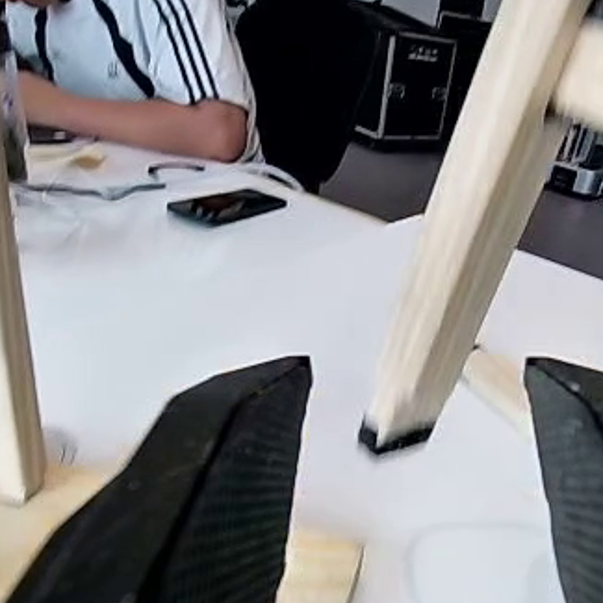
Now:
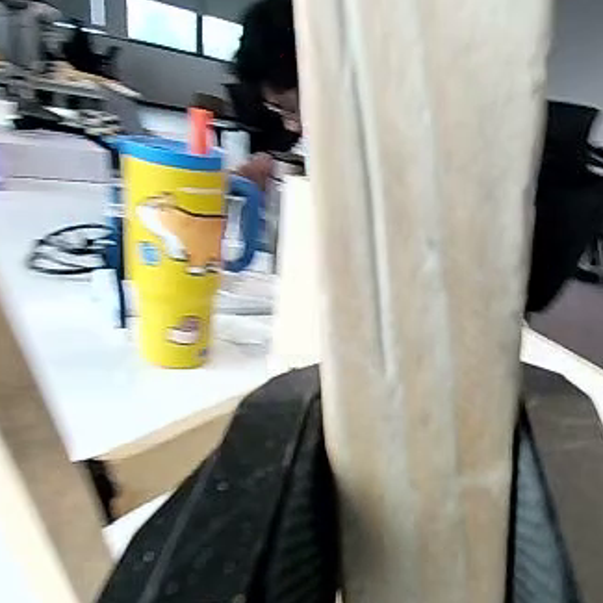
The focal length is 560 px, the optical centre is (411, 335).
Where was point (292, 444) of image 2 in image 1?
on the gripper
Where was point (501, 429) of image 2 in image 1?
moved
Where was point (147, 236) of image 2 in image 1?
out of view
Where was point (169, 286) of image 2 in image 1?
out of view
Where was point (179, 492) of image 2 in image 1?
on the gripper
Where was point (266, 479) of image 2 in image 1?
on the gripper
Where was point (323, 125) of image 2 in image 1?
moved
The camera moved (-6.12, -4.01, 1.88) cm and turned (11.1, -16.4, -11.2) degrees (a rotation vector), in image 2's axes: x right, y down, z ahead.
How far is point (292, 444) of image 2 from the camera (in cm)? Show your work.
Same point in image 1: it moves with the camera, so can't triangulate
Depth ≈ 6.5 cm
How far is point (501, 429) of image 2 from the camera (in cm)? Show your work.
Same point in image 1: it moved, so can't triangulate
Depth ≈ 6.5 cm
